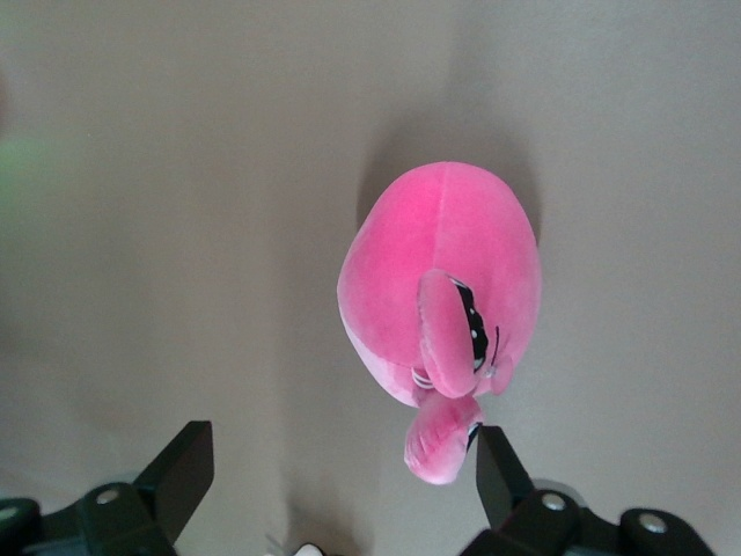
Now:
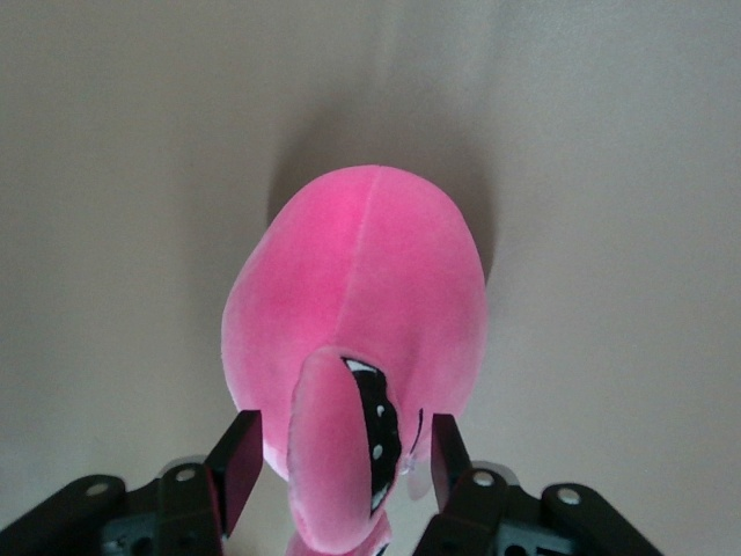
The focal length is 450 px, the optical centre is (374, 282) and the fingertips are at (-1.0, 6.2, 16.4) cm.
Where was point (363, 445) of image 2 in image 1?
[469, 321]
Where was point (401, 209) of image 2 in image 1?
[468, 187]
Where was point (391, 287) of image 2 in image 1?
[468, 239]
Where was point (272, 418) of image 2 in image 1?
[390, 339]
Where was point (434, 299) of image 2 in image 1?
[499, 247]
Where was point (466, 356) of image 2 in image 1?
[527, 288]
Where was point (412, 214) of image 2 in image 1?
[477, 191]
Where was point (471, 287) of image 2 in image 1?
[526, 240]
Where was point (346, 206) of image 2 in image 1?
[429, 189]
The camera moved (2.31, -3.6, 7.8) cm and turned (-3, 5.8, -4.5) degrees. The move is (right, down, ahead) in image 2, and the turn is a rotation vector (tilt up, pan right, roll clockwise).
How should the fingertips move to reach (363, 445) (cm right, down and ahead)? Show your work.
Match in image 1: (469, 321)
Lens distortion: small
Corrected for the turn = (469, 321) rotated by (3, -5.8, 4.5) degrees = (420, 302)
Disparity in y = 302 − 445 = -143 px
Pixels from centre = 302 − 282 = 20 px
Depth = (focal length × move down − pixels from centre × move ahead) ÷ disparity = (450 × (-3.6) − 20 × 7.8) ÷ (-143) = (-1620 − 156) ÷ (-143) = -1776 ÷ (-143) = 12.4 cm
Right of the camera = (x − centre x) × depth ÷ focal length = (363 − 374) × 12.4 ÷ 450 = -0.3 cm
Down from the camera = (y − centre y) × depth ÷ focal length = (445 − 282) × 12.4 ÷ 450 = 4.5 cm
From the fingertips = (right, down, depth) − fingertips = (-0.3, 4.5, 12.4) − (-1.0, 6.2, 16.4) = (0.7, -1.7, -4.0) cm
Between the fingers? no
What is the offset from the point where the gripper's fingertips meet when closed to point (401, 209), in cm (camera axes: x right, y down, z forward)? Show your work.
Match in image 1: (468, 187)
Lens distortion: small
Corrected for the turn = (468, 187) rotated by (3, -5.8, 4.5) degrees = (430, 170)
Disparity in y = 170 − 209 = -39 px
Pixels from centre = 170 − 282 = -112 px
Depth = (focal length × move down − pixels from centre × move ahead) ÷ disparity = (450 × (-3.6) − (-112) × 7.8) ÷ (-39) = (-1620 − (-873.6)) ÷ (-39) = -746.4 ÷ (-39) = 19.1 cm
Right of the camera = (x − centre x) × depth ÷ focal length = (401 − 374) × 19.1 ÷ 450 = 1.1 cm
Down from the camera = (y − centre y) × depth ÷ focal length = (209 − 282) × 19.1 ÷ 450 = -3.1 cm
From the fingertips = (right, down, depth) − fingertips = (1.1, -3.1, 19.1) − (-1.0, 6.2, 16.4) = (2.1, -9.3, 2.7) cm
Between the fingers? no
